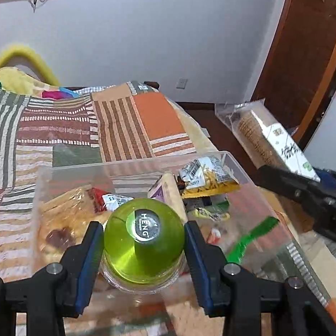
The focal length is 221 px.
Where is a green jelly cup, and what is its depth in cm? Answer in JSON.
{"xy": [144, 247], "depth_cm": 9.8}
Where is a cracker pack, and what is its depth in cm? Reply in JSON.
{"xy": [269, 139], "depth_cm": 14.3}
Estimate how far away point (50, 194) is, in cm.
23.1
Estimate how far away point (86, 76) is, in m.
1.417
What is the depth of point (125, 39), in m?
1.325
